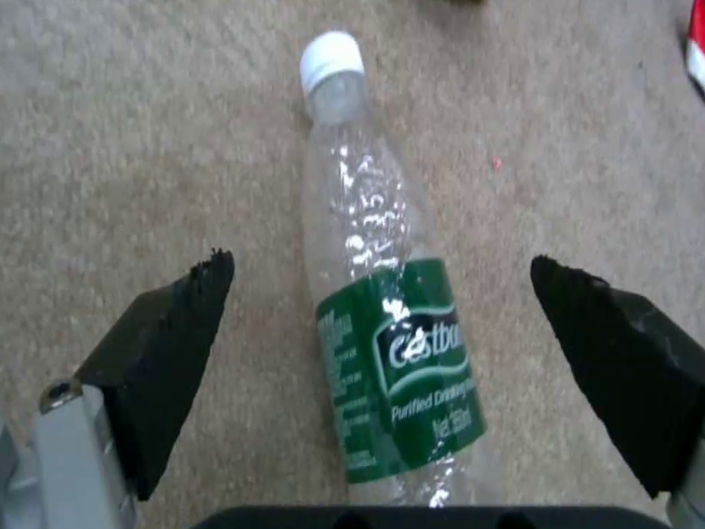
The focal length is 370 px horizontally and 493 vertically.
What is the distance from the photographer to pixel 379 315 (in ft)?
0.472

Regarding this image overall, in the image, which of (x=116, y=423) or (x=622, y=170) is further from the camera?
(x=622, y=170)

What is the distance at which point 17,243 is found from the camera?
0.480ft

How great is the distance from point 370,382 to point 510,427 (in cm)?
12.9

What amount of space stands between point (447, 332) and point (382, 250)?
0.118 ft

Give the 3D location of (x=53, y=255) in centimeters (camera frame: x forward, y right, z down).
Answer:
(15.0, -12.1, -0.3)

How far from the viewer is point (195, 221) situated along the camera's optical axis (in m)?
0.174

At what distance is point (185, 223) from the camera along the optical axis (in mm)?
172

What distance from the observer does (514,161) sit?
0.893 ft

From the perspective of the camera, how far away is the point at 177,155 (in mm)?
177

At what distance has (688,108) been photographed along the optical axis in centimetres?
40.3

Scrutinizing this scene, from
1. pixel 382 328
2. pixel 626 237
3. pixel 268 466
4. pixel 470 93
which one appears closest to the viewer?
pixel 382 328

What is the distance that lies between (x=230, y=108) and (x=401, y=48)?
0.399 feet

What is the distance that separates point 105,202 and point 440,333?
0.148 meters

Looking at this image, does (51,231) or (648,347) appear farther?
(51,231)

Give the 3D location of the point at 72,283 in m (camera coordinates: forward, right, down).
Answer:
(0.151, -0.114, 0.006)

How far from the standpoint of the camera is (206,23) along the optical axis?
0.643 ft

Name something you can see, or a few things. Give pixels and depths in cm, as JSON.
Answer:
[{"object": "bottle", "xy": [385, 310], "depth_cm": 14.4}]
